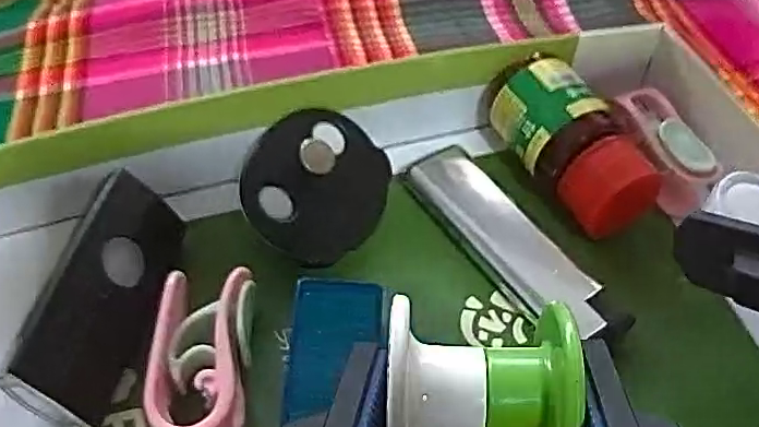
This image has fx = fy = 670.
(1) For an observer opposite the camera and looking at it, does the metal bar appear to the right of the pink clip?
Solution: No
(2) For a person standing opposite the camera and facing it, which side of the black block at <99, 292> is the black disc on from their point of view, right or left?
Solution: Left
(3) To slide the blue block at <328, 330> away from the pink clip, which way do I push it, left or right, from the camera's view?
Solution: Right
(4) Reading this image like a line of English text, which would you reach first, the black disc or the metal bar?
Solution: The black disc
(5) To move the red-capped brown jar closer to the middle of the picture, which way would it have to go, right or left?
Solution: Left
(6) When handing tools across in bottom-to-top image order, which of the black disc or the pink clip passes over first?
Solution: The pink clip
